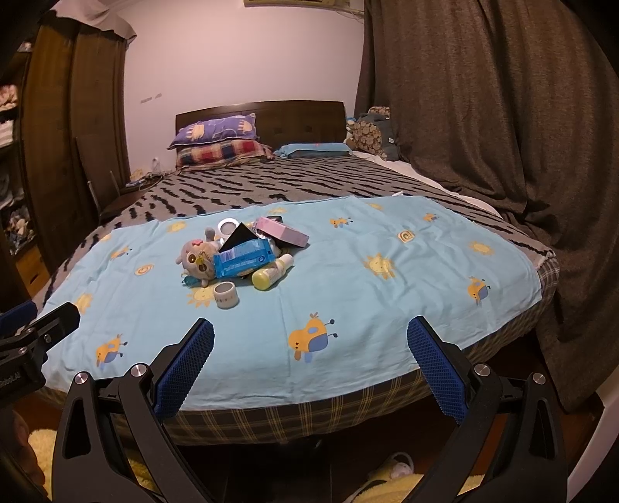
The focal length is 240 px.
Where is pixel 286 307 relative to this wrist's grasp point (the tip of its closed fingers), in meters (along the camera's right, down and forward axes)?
(-0.031, 0.034, 0.183)

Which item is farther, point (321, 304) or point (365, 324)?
point (321, 304)

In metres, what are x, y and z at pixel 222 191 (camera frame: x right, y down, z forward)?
(-0.366, -0.269, 0.940)

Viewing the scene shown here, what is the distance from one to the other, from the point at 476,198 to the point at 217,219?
107.2cm

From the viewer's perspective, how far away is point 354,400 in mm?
252

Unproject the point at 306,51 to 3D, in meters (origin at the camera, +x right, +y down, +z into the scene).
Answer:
(-0.024, -1.795, 1.537)

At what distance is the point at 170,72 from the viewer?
1.338m

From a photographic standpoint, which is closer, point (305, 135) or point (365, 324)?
point (365, 324)

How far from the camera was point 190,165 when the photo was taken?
141.1cm

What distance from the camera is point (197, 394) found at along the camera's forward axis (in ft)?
0.721

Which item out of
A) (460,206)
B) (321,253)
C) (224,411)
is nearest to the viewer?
(224,411)

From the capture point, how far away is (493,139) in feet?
2.400

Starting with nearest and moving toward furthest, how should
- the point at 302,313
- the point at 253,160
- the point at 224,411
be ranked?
the point at 224,411
the point at 302,313
the point at 253,160

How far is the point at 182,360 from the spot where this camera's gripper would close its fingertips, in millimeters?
73

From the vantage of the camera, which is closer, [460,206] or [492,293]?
[492,293]

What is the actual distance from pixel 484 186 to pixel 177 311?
4.043ft

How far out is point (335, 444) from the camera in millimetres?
502

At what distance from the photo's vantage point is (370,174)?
1160 millimetres

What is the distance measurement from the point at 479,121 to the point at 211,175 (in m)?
1.498

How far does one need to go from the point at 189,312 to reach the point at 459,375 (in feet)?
1.088

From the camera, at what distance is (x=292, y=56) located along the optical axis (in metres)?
1.541

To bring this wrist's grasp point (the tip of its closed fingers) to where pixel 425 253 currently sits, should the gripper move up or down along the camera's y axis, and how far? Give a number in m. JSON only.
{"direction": "up", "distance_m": 0.039}

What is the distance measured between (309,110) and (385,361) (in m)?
2.043

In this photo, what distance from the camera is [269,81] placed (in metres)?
1.617

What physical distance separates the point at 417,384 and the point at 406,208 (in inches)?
20.42

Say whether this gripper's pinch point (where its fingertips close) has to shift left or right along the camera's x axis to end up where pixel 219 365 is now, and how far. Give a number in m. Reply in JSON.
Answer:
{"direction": "left", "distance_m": 0.104}

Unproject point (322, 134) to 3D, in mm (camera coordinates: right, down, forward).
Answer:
(114, -1044, 1877)
